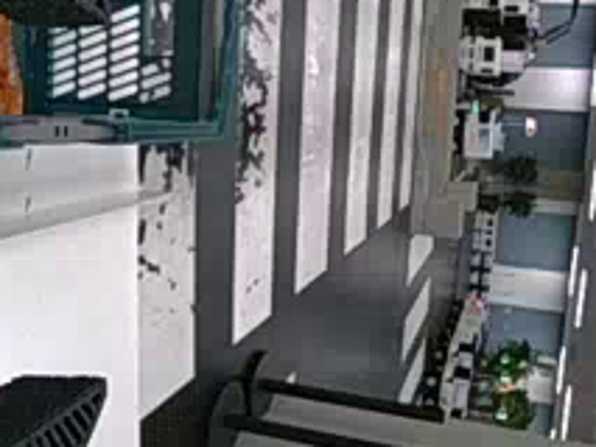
Input: How far off is the spot at <493, 129> from the spot at <367, 62>? In m, please. Answer in a sentence.
Output: A straight line from the spot at <367, 62> to the spot at <493, 129> would be 5.5 m long.
Input: closer to camera: the spot at <219, 182> or the spot at <284, 333>? Answer in a sentence.
Output: Between the spot at <219, 182> and the spot at <284, 333>, the one closer to the camera is the spot at <219, 182>.
Input: Please tell me the depth of the spot at <493, 129> as seen from the camera. In m, please. Answer in a sentence.
Output: Measured from the camera, the spot at <493, 129> is 9.1 m away.
Input: How far into the scene is the spot at <345, 333>, counting from the camera? In m, please. Answer in a sentence.
Output: The spot at <345, 333> is at a depth of 4.5 m.
